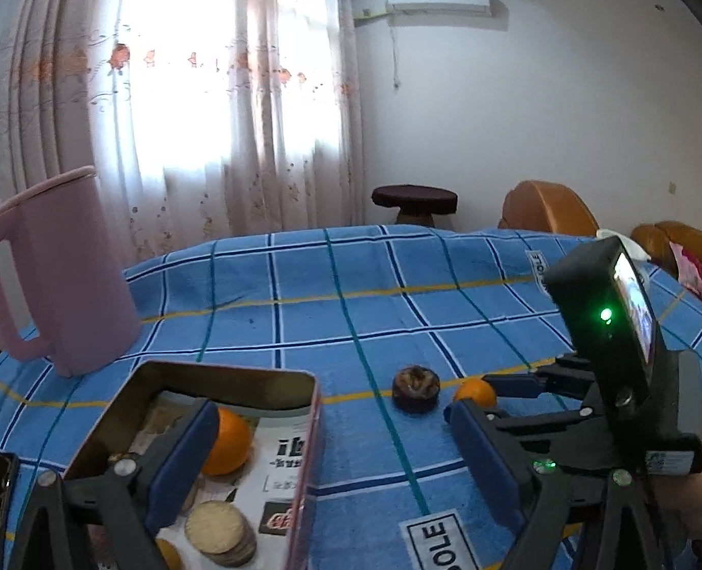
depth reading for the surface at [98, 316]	255 millimetres.
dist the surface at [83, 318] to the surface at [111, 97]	868 millimetres.
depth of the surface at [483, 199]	2294 millimetres.
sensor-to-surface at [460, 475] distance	168 millimetres.
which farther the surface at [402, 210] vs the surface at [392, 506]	The surface at [402, 210].
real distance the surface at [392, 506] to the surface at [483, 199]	2521 millimetres.
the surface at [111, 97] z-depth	623 millimetres.
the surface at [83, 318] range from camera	238 millimetres.
